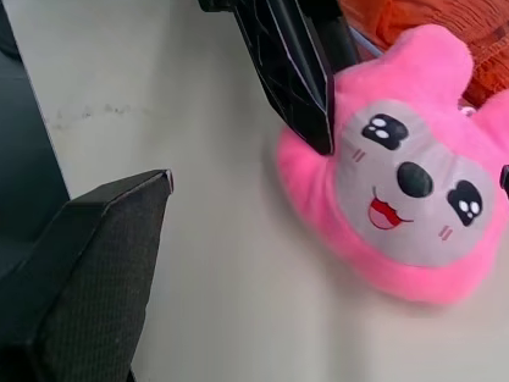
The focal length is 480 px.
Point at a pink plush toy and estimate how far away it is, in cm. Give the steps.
Position in the image: (408, 203)
Edge pixels: (335, 102), (503, 227)
Span in the image = sqrt((503 - 335)^2 + (227 - 102)^2) = 209 px
Physical span: about 7.6 cm
Depth = focal length * physical span / span in the image = 480 * 7.6 / 209 = 17.5 cm
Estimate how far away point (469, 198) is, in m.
0.166
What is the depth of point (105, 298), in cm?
6.9
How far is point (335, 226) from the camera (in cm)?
17.8
